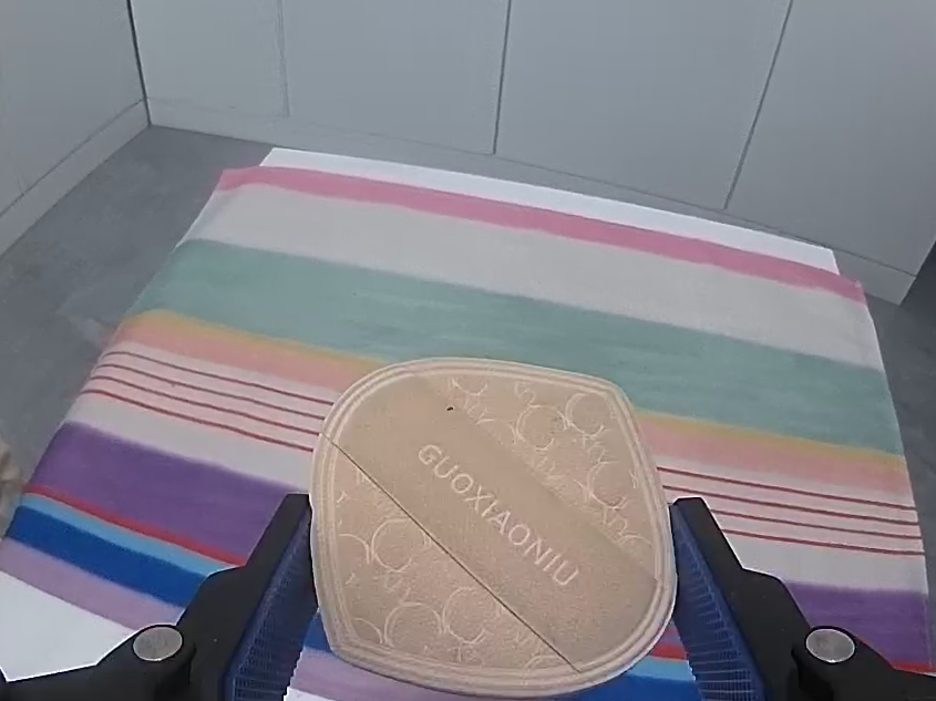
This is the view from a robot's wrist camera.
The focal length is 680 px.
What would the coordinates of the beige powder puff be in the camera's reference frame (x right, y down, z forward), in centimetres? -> (-0.1, 3.2, 10.8)
